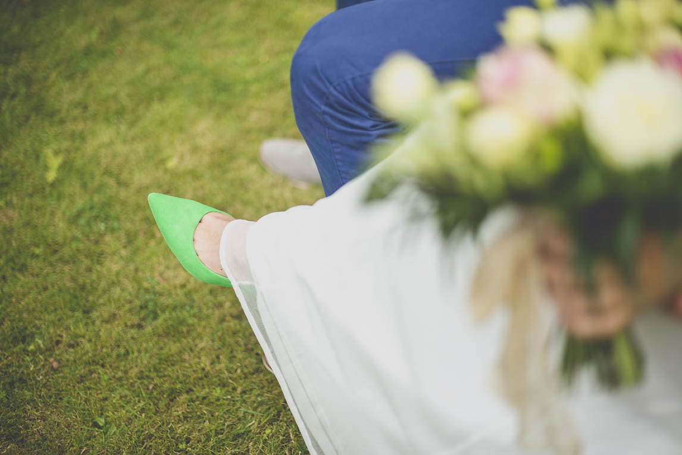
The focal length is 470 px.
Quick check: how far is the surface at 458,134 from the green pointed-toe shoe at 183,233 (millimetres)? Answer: roughly 404 millimetres
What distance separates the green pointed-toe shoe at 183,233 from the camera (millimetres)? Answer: Around 593 millimetres.
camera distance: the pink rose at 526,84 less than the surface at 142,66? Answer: yes
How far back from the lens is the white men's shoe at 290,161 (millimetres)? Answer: The white men's shoe at 290,161 sits about 784 millimetres away.
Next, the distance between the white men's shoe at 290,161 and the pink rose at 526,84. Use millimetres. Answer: It comes to 536 millimetres.
